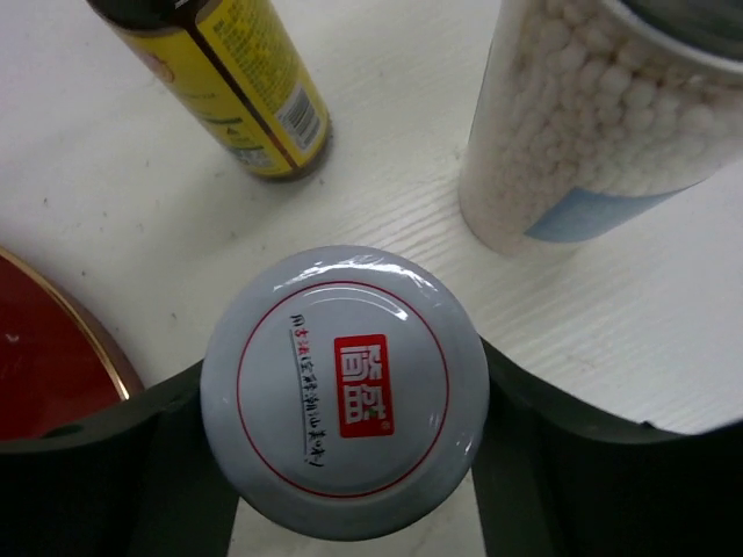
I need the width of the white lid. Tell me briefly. Width-wise, the white lid comes in at 0.058 m.
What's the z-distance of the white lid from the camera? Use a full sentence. The picture puts the white lid at a depth of 0.090 m.
